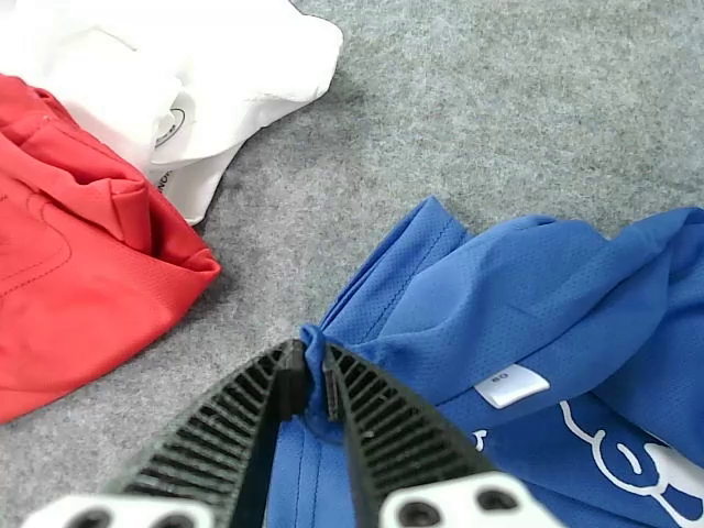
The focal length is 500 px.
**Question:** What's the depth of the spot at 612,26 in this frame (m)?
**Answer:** 0.223

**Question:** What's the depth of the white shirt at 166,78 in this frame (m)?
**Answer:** 0.217

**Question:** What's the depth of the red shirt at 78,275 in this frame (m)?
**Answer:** 0.215

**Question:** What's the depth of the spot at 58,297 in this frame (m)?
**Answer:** 0.216

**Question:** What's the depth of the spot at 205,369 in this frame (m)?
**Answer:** 0.219

